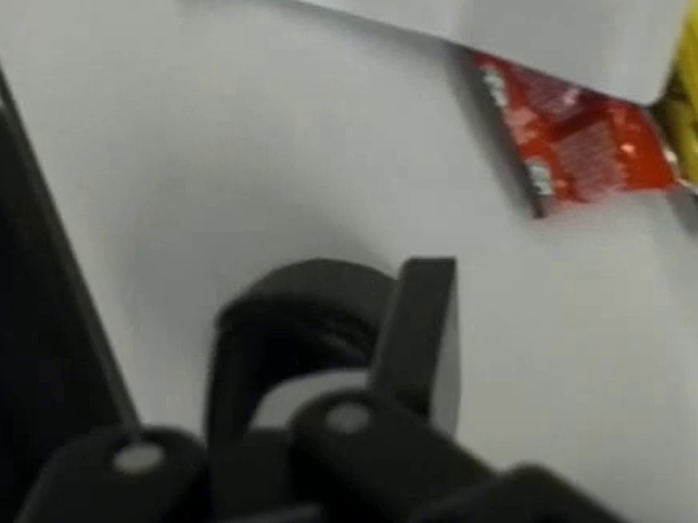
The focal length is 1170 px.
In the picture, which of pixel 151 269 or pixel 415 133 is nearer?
pixel 415 133

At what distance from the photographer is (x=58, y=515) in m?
0.108

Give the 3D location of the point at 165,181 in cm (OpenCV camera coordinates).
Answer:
(-4.4, -2.0, 29.8)

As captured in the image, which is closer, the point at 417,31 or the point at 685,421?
the point at 417,31

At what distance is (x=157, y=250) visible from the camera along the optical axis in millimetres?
305

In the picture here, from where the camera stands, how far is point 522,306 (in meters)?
0.285

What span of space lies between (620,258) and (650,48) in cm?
6.6

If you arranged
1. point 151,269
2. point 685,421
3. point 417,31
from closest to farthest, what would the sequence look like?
point 417,31, point 685,421, point 151,269

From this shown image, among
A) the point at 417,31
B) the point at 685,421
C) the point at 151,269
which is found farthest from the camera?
the point at 151,269

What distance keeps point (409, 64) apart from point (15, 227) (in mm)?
100

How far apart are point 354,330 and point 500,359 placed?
5.3 centimetres

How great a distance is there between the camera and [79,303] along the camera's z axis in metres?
0.309

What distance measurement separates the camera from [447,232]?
28.3 centimetres

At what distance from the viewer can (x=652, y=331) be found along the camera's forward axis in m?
0.278

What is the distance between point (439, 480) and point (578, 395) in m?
0.192

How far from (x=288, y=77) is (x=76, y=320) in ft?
0.266

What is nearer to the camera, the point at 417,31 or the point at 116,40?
the point at 417,31

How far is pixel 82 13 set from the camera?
0.951 ft

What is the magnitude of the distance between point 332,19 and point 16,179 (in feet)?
0.278

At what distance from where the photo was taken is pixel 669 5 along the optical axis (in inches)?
8.63

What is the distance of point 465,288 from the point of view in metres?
0.287

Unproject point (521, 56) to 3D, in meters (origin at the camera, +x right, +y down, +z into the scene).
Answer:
(0.036, -0.043, 0.242)

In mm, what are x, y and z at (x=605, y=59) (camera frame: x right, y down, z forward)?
(51, -40, 229)
